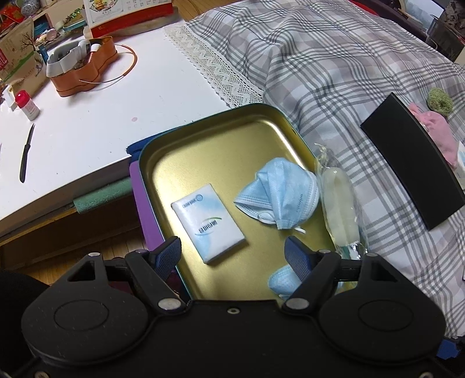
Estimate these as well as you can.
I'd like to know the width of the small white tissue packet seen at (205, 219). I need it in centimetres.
The small white tissue packet seen at (205, 219) has a width of 5 centimetres.
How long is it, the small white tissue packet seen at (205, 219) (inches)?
The object referred to as the small white tissue packet seen at (205, 219) is roughly 3 inches long.
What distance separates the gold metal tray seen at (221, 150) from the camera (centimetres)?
From the viewpoint of this photo, the gold metal tray seen at (221, 150) is 28 centimetres away.
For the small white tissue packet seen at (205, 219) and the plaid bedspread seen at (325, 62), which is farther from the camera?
Between the small white tissue packet seen at (205, 219) and the plaid bedspread seen at (325, 62), the one lying at greater depth is the plaid bedspread.
